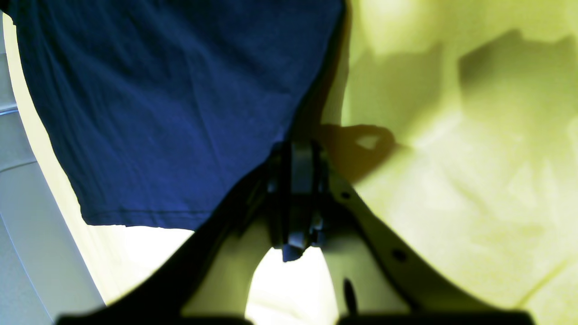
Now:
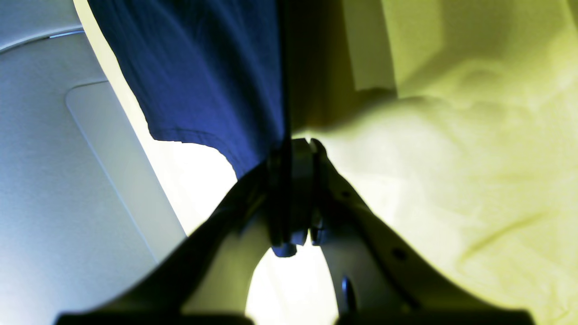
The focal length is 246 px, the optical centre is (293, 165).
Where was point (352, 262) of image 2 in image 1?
on the gripper
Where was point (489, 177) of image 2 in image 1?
[517, 228]
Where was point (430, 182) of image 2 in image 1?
[453, 242]
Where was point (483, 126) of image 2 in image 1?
[502, 177]
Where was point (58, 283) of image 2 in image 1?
out of view
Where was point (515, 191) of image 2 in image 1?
[547, 240]
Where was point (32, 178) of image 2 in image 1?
out of view
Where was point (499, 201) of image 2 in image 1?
[532, 253]
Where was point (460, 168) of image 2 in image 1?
[485, 222]
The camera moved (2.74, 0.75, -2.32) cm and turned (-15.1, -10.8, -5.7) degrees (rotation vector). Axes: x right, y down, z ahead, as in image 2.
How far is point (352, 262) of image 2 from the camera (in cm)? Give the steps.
Match in image 1: it moves with the camera, so can't triangulate
Estimated depth ≈ 7.5 cm
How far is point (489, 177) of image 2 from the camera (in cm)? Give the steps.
Match in image 1: (517, 228)
Lens distortion: small
Corrected for the turn = (517, 228) rotated by (15.1, 10.8, 5.7) degrees = (599, 196)
Parallax in x = 599 - 489 = 110 px
Pixels from centre = 599 - 293 = 306 px
Depth = (focal length × move right - pixels from centre × move ahead) / parallax = (246 × 2.74 - 306 × (-2.32)) / 110 = (674.04 - (-709.92)) / 110 = 1383.96 / 110 = 12.6 cm
